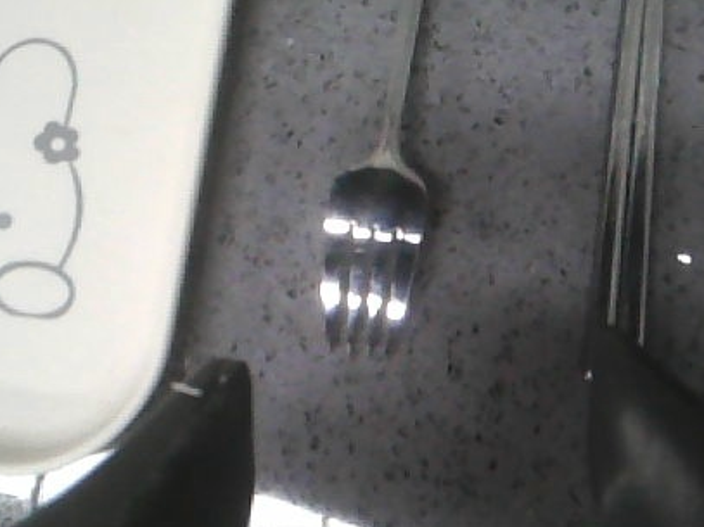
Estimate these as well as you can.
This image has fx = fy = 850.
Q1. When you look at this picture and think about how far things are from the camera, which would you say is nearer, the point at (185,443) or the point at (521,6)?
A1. The point at (185,443)

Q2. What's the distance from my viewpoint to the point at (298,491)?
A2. 21.8 centimeters

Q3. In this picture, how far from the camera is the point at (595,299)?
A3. 21.3 centimeters

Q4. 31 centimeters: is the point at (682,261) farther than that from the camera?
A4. Nope

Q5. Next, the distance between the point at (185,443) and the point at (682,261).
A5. 16.0 centimeters

